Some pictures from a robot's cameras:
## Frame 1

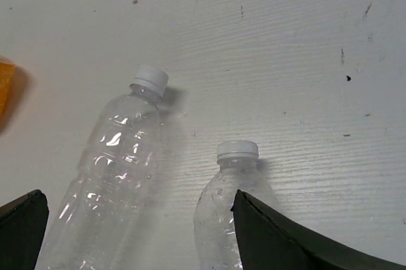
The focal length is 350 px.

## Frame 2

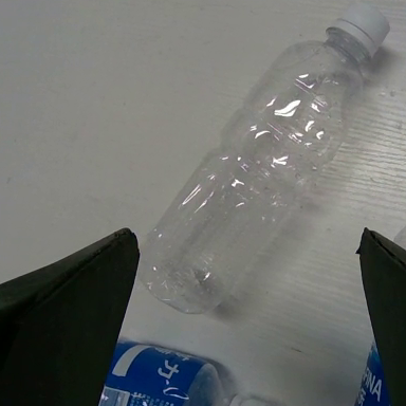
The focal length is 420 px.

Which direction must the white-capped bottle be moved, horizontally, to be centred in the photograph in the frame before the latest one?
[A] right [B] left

[A]

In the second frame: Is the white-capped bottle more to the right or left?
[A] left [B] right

[B]

